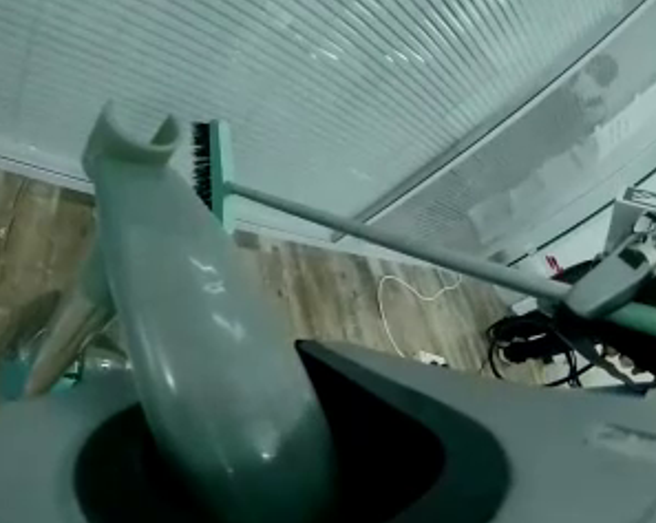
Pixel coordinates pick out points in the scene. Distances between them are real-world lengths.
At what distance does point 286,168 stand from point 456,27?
553 mm

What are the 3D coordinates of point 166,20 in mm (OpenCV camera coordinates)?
(-267, -405, 424)

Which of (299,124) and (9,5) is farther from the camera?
(299,124)

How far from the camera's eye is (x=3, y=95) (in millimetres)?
414

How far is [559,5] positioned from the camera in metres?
0.59

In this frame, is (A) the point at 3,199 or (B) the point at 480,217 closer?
(A) the point at 3,199

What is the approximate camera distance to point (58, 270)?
0.58 metres

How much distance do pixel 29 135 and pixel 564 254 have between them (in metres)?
3.28

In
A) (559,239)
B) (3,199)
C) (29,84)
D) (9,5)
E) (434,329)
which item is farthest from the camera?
(559,239)

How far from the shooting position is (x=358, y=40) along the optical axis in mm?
577

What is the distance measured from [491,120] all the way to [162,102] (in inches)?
35.71

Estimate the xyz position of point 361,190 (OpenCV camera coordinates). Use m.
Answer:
(0.113, -0.230, 1.090)

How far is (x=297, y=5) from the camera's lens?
47.4 cm

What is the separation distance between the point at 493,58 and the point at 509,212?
1054 millimetres

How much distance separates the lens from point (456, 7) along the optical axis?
55.5cm

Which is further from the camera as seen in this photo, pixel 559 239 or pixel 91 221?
pixel 559 239

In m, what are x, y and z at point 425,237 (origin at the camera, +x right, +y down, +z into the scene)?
(0.466, -0.107, 1.602)

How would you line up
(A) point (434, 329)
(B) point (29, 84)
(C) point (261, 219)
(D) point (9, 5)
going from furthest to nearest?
1. (A) point (434, 329)
2. (C) point (261, 219)
3. (B) point (29, 84)
4. (D) point (9, 5)

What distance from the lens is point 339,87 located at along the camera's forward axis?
67.5cm

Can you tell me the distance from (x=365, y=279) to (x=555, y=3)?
1153 millimetres

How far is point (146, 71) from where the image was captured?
1.635 ft

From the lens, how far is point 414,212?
4.331 feet

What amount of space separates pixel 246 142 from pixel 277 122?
0.09 meters
